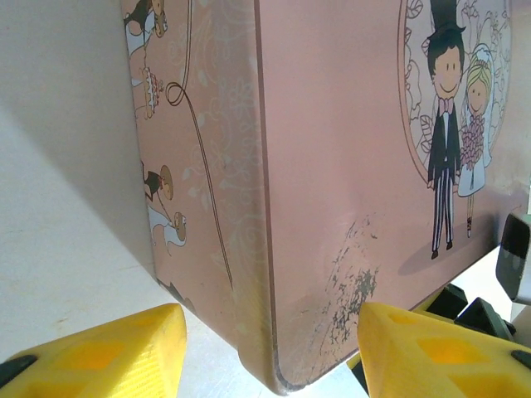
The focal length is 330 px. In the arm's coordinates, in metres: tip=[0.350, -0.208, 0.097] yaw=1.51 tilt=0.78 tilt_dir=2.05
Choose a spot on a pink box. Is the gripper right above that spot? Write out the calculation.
Pink box: at (334, 145)
Spot straight below the gripper: (271, 318)
Offset right in the picture ≈ 0.016 m
Offset up in the picture ≈ 0.049 m
Picture right, in the arm's axes = (cos(yaw), sin(yaw)) = (cos(1.51), sin(1.51)) = (0.061, 0.998)
Picture up, in the arm's axes = (-sin(yaw), cos(yaw)) = (-0.998, 0.061)
Move = offset right × picture right + offset up × picture up = 0.016 × (0.061, 0.998) + 0.049 × (-0.998, 0.061) = (-0.048, 0.019) m
Target = tip + move = (0.350, -0.208) + (-0.048, 0.019) = (0.302, -0.189) m
Distance to move = √((-0.048)² + 0.019²) = 0.052 m
Lined up (within 0.02 m)? 0.052 ≥ 0.02, so no
